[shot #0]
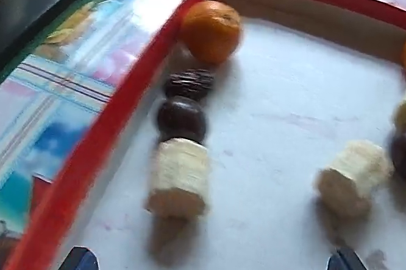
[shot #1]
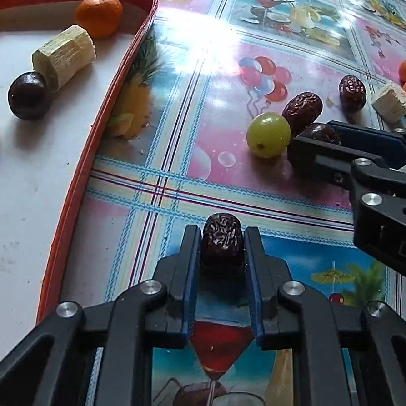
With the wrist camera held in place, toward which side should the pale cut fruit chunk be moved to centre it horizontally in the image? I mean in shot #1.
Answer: Right.
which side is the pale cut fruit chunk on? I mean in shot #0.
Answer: Right.
